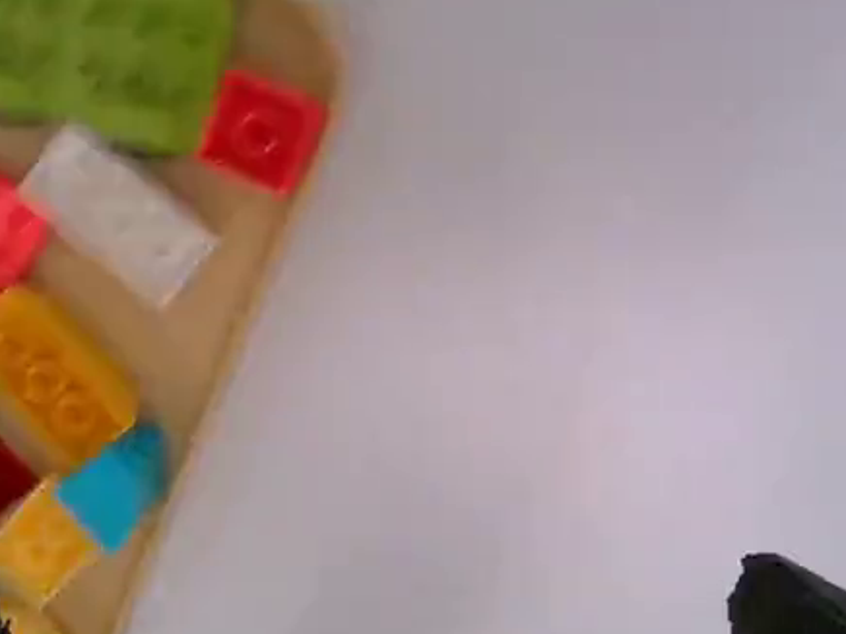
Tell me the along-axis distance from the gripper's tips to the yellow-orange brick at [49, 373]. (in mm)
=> 165 mm
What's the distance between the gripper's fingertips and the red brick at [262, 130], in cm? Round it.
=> 18 cm
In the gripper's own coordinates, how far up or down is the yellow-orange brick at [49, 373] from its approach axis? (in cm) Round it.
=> down 6 cm
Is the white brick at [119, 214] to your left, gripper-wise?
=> yes
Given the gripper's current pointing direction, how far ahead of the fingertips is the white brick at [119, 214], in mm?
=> 182 mm
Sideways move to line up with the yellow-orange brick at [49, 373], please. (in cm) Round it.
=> left 11 cm
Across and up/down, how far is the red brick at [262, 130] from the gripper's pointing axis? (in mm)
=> left 34 mm, up 22 mm
